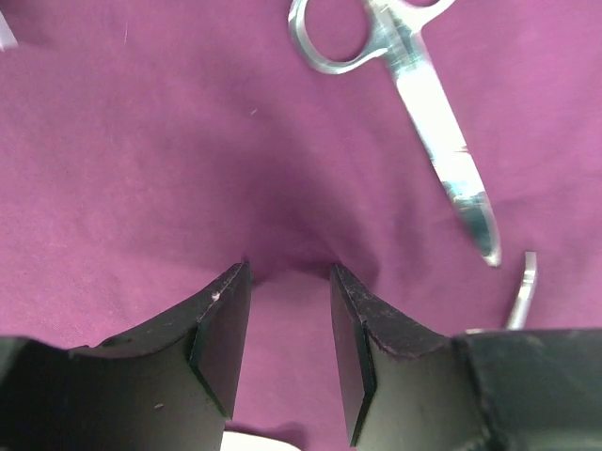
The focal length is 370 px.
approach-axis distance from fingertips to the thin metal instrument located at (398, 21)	0.034 m
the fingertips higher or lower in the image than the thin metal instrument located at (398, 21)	lower
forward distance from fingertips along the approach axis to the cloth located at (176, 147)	0.018 m
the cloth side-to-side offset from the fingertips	left 0.037 m
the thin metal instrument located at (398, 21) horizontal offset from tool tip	right 0.034 m
